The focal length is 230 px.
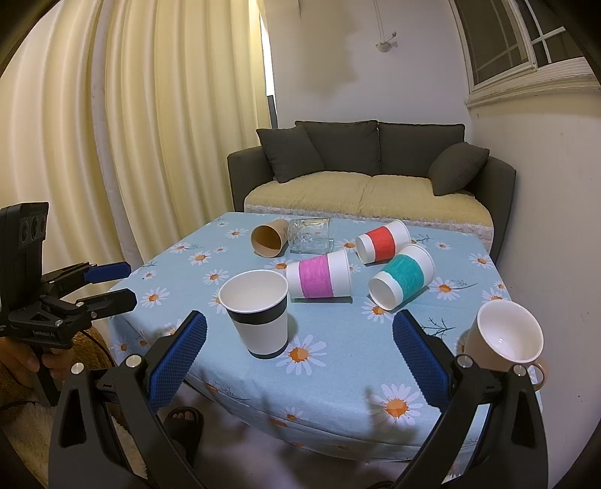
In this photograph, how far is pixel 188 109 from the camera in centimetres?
95.3

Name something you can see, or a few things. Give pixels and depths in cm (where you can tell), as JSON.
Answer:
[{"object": "beige mug", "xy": [503, 338]}, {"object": "black-banded white paper cup", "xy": [258, 314], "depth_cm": 21.1}, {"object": "clear glass", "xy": [310, 235]}, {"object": "light blue daisy cloth", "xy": [337, 376], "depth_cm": 22.6}, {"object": "dark sofa", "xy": [371, 169], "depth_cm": 127.0}]

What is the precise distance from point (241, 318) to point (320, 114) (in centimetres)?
156.7

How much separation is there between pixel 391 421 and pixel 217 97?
1.544 m

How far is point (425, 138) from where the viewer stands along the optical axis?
3.397 ft

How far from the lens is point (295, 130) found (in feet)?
4.031

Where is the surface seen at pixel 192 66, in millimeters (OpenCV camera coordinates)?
(-576, -1001, 855)

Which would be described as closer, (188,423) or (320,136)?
(188,423)

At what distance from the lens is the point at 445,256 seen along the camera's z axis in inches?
16.25

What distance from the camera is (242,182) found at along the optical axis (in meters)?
1.088

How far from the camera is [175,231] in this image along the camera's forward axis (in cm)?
103.0

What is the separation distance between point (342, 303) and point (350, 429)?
7.37 inches

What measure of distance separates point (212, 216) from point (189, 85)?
0.794m

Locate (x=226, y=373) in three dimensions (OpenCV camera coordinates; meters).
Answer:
(-0.088, 0.150, 0.242)

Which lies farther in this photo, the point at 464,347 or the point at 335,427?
the point at 464,347

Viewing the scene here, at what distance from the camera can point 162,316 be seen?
33.0cm

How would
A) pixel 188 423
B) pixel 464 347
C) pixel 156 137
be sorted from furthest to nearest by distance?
pixel 156 137 > pixel 188 423 > pixel 464 347

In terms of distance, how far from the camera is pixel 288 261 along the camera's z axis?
0.458m
